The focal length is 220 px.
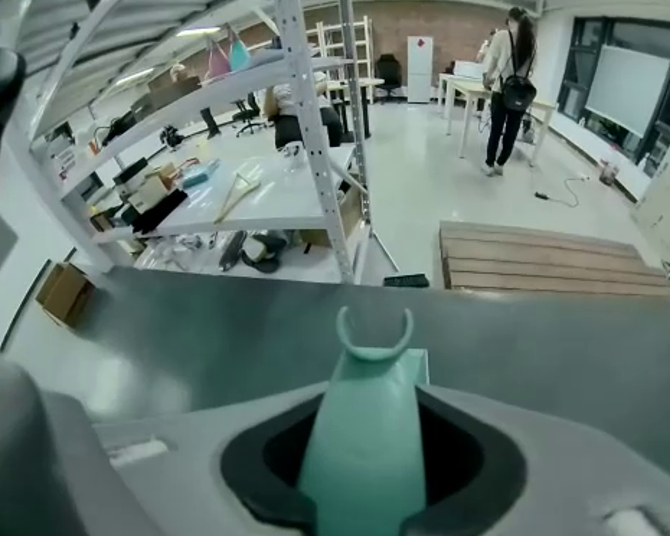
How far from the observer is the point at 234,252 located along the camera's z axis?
4.243ft

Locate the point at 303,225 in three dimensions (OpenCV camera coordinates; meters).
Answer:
(-0.105, -0.138, 0.714)

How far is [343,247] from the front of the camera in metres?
0.759

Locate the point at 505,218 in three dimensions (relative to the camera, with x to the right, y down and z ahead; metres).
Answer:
(1.296, -0.401, 1.350)

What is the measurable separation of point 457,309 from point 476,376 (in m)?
0.248

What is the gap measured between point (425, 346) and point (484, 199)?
1.566m

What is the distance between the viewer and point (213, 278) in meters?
1.042

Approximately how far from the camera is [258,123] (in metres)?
4.307

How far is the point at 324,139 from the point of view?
1.622 ft

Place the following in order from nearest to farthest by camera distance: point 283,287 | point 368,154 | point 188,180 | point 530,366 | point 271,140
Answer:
1. point 530,366
2. point 283,287
3. point 188,180
4. point 368,154
5. point 271,140

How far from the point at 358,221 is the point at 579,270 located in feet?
4.562

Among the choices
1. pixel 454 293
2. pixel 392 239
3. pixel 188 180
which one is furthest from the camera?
pixel 392 239

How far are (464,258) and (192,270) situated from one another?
1.614m

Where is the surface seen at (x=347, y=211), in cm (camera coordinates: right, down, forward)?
(6.4, -30.1, 113.6)

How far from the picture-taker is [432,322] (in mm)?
681

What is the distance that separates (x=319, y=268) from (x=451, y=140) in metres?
2.686

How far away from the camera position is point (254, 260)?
1175 mm

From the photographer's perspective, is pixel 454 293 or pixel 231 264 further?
pixel 231 264

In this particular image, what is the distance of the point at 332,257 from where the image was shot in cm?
116.6

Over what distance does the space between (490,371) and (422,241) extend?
0.978 metres

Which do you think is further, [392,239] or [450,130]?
[450,130]

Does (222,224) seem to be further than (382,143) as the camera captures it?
No

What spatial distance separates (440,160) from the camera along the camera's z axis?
207.4cm
